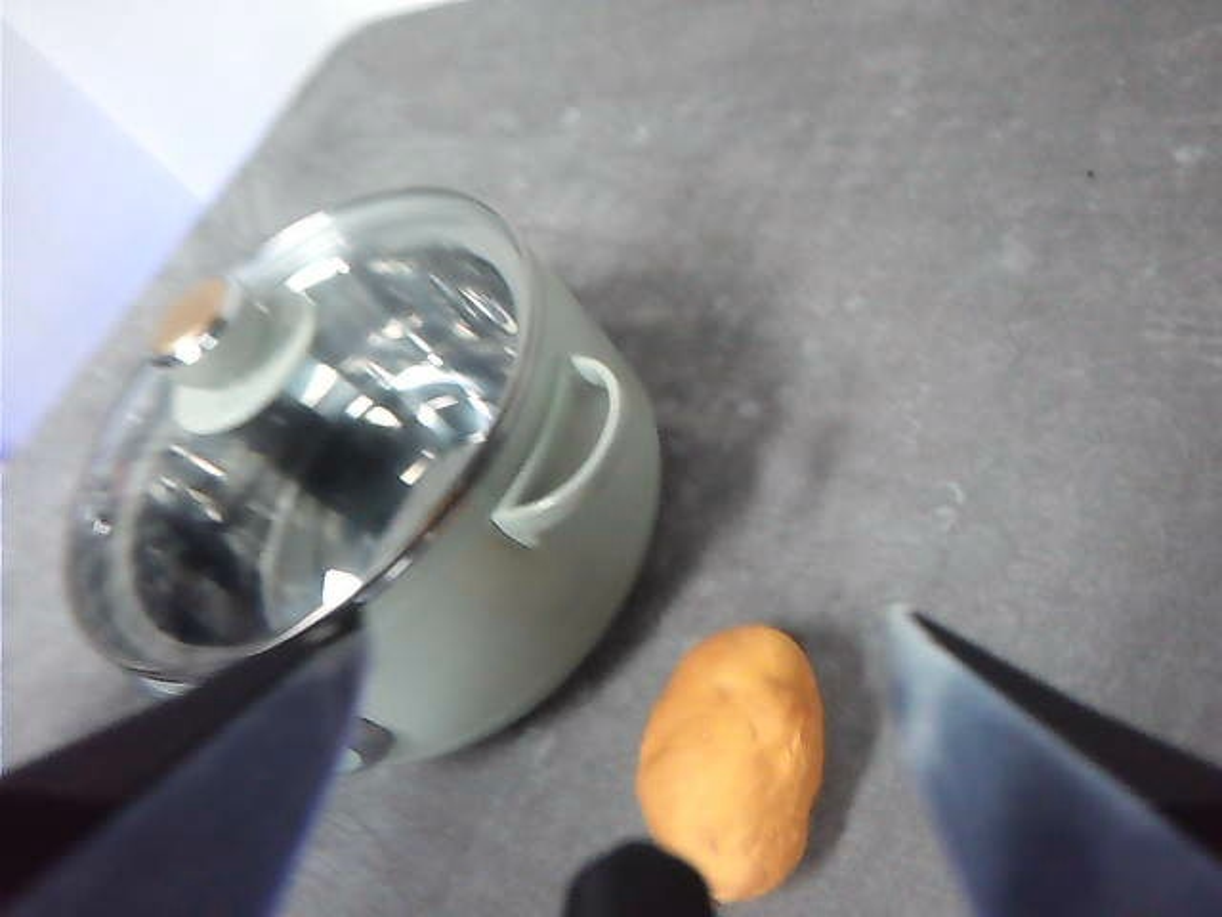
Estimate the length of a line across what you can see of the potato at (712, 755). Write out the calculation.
Actual size ≈ 6.5 cm
Opposite edges: (641, 738), (821, 783)
Size in the image = √((821 - 641)² + (783 - 738)²) = 186 px
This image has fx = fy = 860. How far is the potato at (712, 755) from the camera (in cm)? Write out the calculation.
Distance = focal length · actual size / size in the image = 860 · 6.5 / 186 = 30.1 cm
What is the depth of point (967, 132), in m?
0.462
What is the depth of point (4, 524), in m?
0.715
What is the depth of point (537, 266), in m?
0.358
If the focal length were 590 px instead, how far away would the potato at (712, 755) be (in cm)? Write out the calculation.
Distance = focal length · actual size / size in the image = 590 · 6.5 / 186 = 20.6 cm
